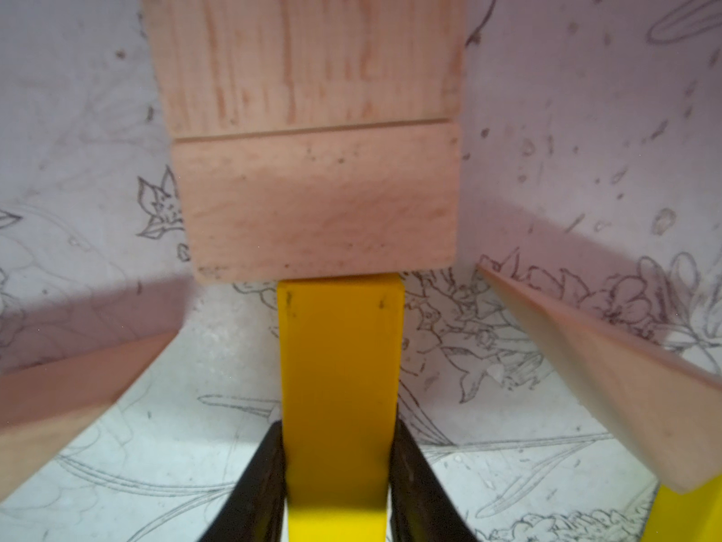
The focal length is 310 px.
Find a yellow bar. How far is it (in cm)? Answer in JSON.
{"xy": [340, 317], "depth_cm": 7.2}
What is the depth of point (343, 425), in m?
0.081
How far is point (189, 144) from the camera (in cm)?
6.2
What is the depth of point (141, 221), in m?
0.080
